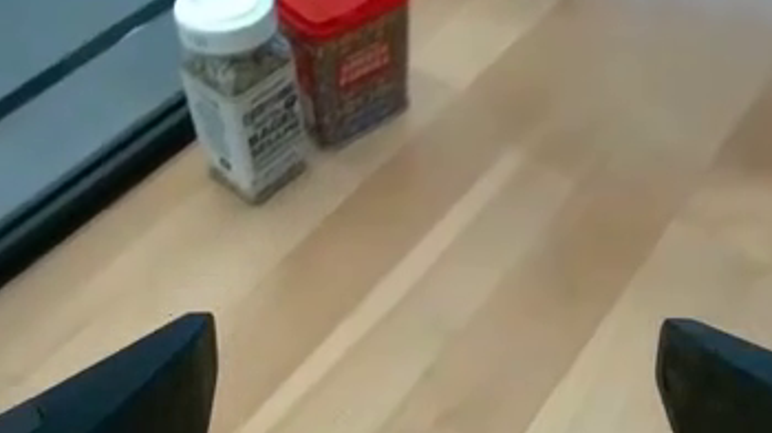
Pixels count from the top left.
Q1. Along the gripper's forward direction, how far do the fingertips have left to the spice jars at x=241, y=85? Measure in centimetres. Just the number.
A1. 23

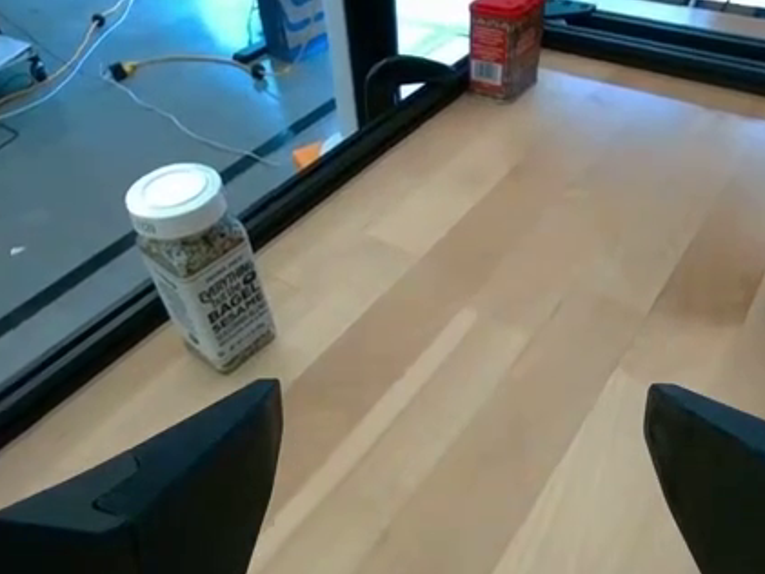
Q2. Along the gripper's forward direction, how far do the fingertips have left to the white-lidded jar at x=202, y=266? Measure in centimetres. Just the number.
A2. 18

